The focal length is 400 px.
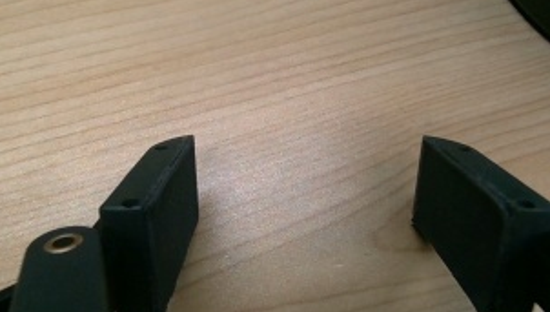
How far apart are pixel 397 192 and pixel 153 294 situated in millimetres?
72

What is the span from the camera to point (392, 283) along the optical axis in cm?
10.0

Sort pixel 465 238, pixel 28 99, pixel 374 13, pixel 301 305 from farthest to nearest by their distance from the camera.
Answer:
pixel 374 13 → pixel 28 99 → pixel 301 305 → pixel 465 238

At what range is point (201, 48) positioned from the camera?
0.137m

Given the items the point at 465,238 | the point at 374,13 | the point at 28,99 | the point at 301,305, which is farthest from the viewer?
the point at 374,13

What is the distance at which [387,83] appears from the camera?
0.430 feet

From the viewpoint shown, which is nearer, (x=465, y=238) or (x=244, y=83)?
(x=465, y=238)

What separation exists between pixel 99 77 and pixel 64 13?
3.7cm

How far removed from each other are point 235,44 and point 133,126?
0.046 meters

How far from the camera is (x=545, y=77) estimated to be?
13.4 cm

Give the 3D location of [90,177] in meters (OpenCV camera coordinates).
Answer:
(-0.053, 0.006, 0.112)

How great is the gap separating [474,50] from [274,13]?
73 millimetres

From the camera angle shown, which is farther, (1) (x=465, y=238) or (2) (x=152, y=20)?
(2) (x=152, y=20)

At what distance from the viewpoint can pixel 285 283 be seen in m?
0.099

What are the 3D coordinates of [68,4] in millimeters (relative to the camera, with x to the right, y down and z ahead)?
(-79, -57, 146)

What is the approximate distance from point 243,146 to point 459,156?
0.060m

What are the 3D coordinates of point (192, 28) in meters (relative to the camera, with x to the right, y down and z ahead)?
(-0.030, -0.046, 0.141)

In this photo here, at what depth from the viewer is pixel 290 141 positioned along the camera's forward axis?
0.392 feet

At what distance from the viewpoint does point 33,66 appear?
0.131m

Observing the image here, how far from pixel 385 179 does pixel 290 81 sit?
44 millimetres

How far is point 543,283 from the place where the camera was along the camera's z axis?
6.4cm

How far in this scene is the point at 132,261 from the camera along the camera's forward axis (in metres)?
0.066

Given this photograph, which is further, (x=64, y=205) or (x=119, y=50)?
(x=119, y=50)
